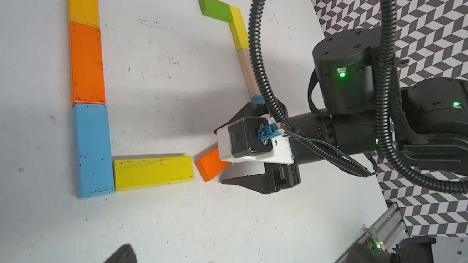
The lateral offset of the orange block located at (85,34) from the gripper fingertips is 158 millimetres to the left.
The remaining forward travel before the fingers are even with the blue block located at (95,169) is 119 millimetres.
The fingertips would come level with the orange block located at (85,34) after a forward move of 210 millimetres.
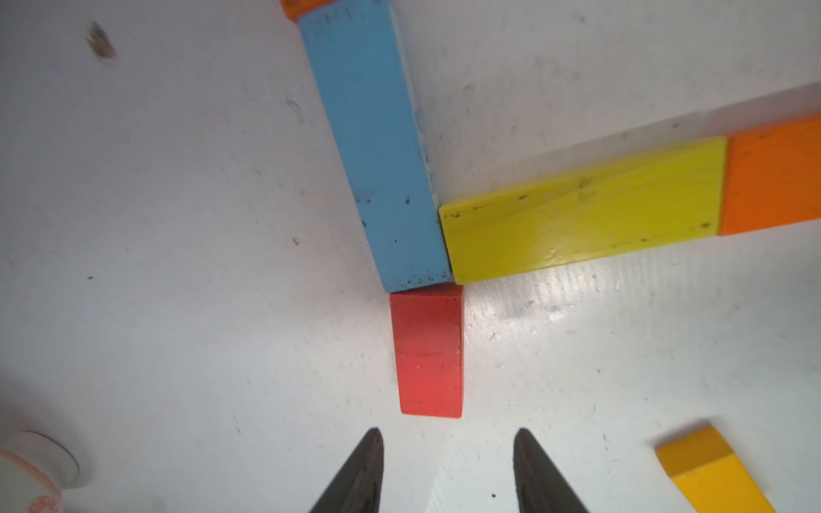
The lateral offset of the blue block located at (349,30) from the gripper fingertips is 24 millimetres to the left.
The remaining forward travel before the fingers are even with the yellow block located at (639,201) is 28 millimetres.
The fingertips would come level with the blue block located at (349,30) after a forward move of 41 millimetres.
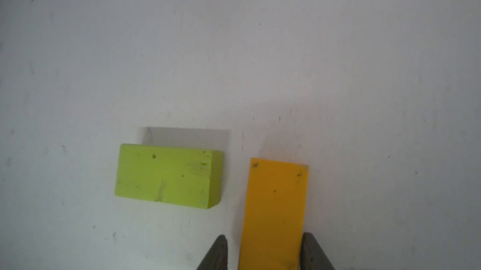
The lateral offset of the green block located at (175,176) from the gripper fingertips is 45 millimetres to the left.
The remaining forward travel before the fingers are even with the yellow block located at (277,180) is 7 millimetres.
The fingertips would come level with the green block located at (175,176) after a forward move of 16 millimetres.
